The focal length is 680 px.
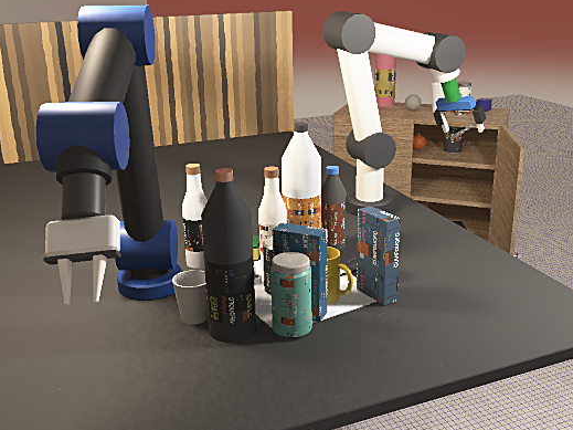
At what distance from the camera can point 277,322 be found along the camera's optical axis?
1.24 meters

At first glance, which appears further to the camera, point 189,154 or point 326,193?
point 189,154

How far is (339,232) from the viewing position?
1600 millimetres

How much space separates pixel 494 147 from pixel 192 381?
2068 mm

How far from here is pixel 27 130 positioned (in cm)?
235.2

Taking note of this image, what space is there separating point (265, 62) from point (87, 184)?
67.11 inches

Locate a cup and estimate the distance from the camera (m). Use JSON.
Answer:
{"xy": [191, 295], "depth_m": 1.274}

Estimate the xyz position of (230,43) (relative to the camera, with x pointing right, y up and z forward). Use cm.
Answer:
(-20.7, 62.9, 251.9)

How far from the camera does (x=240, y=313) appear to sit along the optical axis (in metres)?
1.22

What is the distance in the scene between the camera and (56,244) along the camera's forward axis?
0.97 m

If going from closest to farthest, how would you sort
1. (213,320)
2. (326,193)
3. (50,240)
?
(50,240) < (213,320) < (326,193)

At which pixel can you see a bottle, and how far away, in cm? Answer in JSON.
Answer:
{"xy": [229, 262], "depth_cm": 118.5}

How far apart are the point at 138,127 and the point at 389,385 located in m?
0.64

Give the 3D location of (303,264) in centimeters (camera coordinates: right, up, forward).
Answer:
(2.9, -8.7, 120.1)

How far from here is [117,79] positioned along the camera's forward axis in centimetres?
109.8

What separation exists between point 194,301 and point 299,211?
34.1 centimetres

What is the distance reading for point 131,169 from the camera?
1296mm

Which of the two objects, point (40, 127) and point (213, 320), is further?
point (213, 320)

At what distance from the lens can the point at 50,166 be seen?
1.02m
